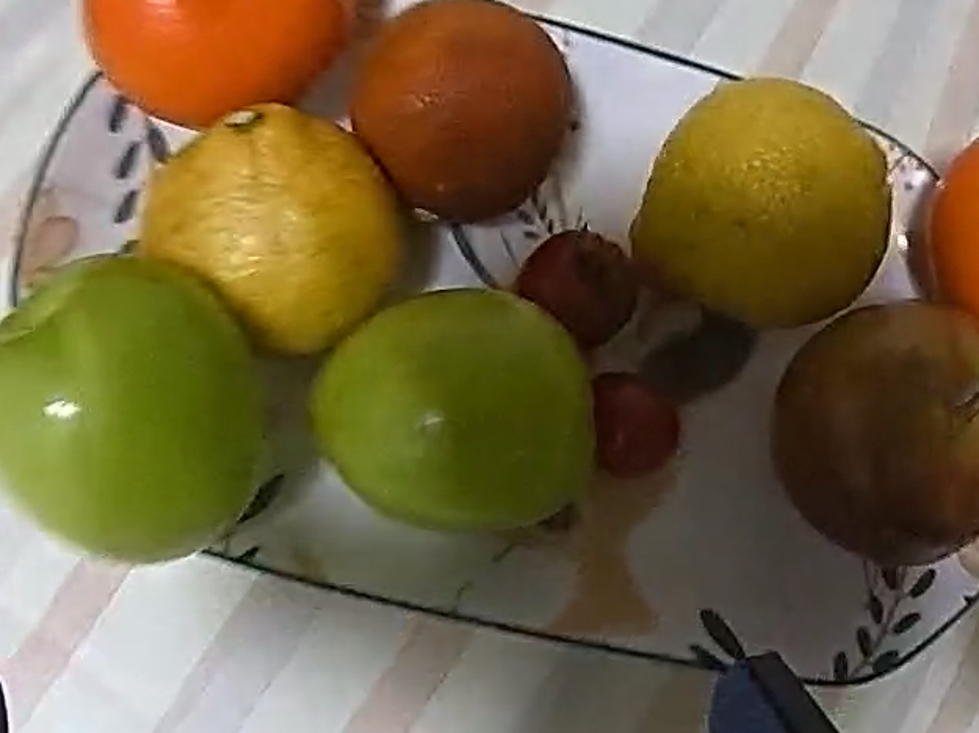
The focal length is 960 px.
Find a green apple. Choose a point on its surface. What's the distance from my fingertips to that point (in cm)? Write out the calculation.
Where the fingertips would meet: at (351, 645), depth ≈ 13.1 cm
Green apple: at (447, 409), depth ≈ 18.9 cm
Ahead = object depth - fingertip depth = 18.9 - 13.1 = 5.8 cm
Right of the fingertips ≈ 1.9 cm
Down from the fingertips ≈ -3.2 cm
Total distance = sqrt(ahead^2 + right^2 + down^2) = sqrt(5.8^2 + 1.9^2 + (-3.2)^2) = 6.9 cm
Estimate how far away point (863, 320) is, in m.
0.200
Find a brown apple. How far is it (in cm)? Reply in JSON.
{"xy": [896, 426], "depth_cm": 18.7}
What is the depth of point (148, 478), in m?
0.169
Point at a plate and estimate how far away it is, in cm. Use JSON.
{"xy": [885, 652], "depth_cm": 20.8}
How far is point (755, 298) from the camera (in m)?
0.211
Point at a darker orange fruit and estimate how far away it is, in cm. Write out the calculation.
Pixel: (461, 99)
Edge pixels: (400, 11), (533, 195)
Size in pixels = sqrt((533 - 400)^2 + (195 - 11)^2) = 227 px
Physical size ≈ 5.3 cm
Distance = focal length * physical size / size in pixels = 960 * 5.3 / 227 = 22.4 cm
